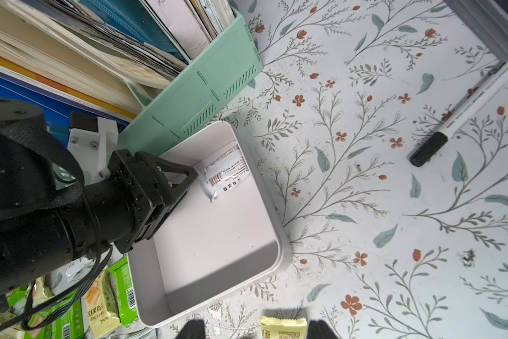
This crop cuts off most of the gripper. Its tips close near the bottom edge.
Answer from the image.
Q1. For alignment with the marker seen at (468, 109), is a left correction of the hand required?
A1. No.

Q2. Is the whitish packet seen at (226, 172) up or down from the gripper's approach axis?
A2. Shift down.

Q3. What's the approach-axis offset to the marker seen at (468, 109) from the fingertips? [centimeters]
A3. 20.7 centimeters.

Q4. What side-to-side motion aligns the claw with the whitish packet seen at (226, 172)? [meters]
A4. 0.046 meters to the left, roughly.

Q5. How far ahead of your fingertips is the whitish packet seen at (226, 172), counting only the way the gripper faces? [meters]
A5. Around 0.248 meters to go.

